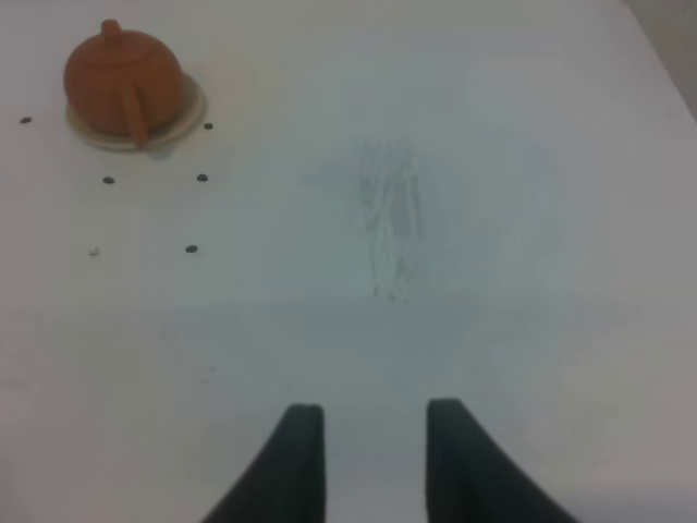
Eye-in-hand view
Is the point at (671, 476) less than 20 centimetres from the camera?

No

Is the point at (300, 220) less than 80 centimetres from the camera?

Yes

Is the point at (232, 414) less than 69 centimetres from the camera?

Yes

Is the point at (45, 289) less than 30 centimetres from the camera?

No

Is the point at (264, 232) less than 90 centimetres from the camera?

Yes

